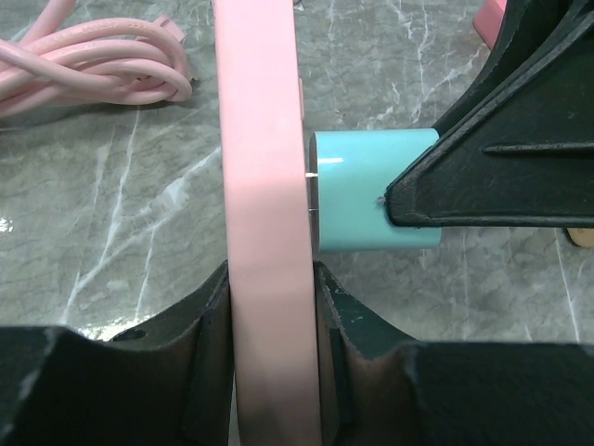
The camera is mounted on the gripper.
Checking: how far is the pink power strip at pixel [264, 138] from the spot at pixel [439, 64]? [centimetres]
The pink power strip at pixel [264, 138] and the spot at pixel [439, 64] are 24.6 centimetres apart.

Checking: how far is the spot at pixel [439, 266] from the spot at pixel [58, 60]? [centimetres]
The spot at pixel [439, 266] and the spot at pixel [58, 60] are 22.2 centimetres apart.

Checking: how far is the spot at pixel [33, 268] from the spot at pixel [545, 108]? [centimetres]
The spot at pixel [33, 268] and the spot at pixel [545, 108] are 20.9 centimetres apart.

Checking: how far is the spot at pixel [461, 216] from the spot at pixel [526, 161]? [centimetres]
The spot at pixel [461, 216] and the spot at pixel [526, 161] are 2.5 centimetres apart.

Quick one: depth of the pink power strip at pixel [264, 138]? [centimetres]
In camera coordinates, the pink power strip at pixel [264, 138] has a depth of 11.6 centimetres.

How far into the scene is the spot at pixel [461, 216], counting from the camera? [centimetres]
In this image, the depth of the spot at pixel [461, 216] is roughly 11.2 centimetres.

